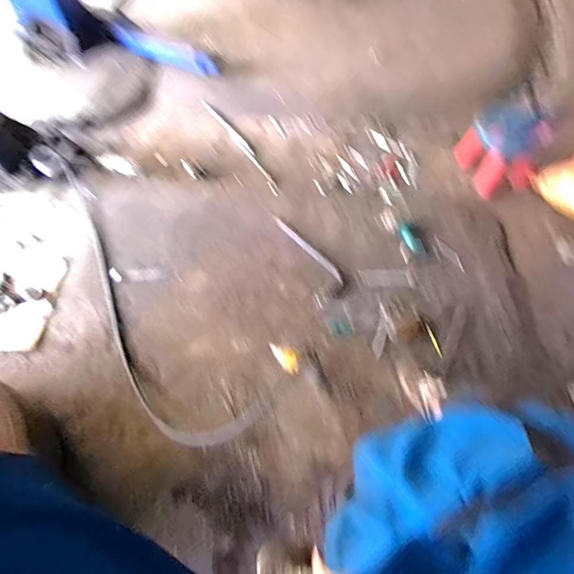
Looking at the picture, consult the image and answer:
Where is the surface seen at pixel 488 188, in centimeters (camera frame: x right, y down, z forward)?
(98.5, -48.1, 196.5)

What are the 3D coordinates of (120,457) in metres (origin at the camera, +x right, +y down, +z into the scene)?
(-0.506, 0.519, 1.218)

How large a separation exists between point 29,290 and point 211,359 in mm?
747

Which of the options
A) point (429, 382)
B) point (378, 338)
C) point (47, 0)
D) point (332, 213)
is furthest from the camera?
point (47, 0)

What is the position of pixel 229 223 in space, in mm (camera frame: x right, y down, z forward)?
(-259, -285, 1791)

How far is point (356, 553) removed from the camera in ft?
1.349

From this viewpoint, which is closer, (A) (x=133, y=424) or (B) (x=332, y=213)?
(A) (x=133, y=424)

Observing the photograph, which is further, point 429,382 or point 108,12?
point 108,12

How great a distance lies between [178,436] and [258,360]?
1.222ft

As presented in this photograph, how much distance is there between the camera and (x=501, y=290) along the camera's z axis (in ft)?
5.416

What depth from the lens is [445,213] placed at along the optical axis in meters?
1.927

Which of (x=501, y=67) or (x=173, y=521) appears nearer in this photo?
(x=173, y=521)

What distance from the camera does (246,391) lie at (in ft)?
4.579

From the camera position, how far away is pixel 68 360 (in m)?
1.366

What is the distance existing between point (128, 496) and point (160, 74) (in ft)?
7.220

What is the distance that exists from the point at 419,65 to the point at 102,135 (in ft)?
6.034

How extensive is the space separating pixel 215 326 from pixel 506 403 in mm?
1077

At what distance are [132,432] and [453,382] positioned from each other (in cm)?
110.6

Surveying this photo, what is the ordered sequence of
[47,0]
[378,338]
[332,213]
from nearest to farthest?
[378,338]
[332,213]
[47,0]

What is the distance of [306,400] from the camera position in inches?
54.11

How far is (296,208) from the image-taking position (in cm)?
189.7

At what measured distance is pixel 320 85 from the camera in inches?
91.28

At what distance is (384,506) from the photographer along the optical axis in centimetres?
42.2
